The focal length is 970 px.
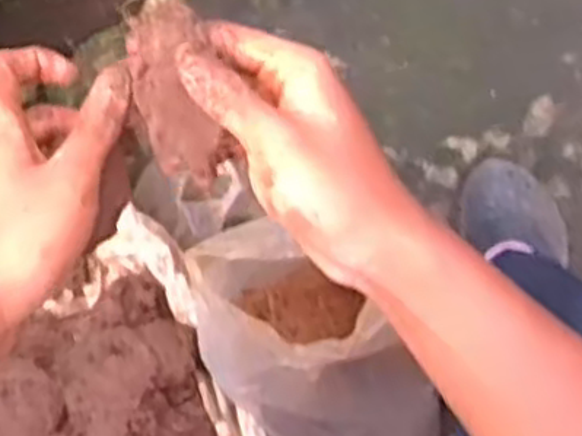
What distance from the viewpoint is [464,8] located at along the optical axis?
4.113 feet

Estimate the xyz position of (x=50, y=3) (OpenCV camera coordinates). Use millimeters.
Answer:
(-343, -305, 1328)

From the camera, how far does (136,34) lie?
44.9 centimetres

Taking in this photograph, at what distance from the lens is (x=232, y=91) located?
41.9 cm

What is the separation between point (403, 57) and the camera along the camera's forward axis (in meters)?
1.213

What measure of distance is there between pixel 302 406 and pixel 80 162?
417mm

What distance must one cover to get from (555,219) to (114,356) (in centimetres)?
49.0

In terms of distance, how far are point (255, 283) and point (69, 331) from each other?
22.3 centimetres

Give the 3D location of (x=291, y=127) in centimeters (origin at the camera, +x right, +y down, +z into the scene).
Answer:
(-0.1, -3.9, 41.5)

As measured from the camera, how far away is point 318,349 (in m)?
0.694

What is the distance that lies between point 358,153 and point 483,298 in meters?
0.081

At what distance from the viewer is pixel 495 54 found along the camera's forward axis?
1.232 metres

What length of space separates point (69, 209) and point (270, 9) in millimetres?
857

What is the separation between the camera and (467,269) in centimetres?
43.5

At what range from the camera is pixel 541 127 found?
118.1 centimetres

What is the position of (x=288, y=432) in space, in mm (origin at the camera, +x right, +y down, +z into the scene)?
(-6, 173, 817)

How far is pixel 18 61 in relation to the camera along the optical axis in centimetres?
46.1
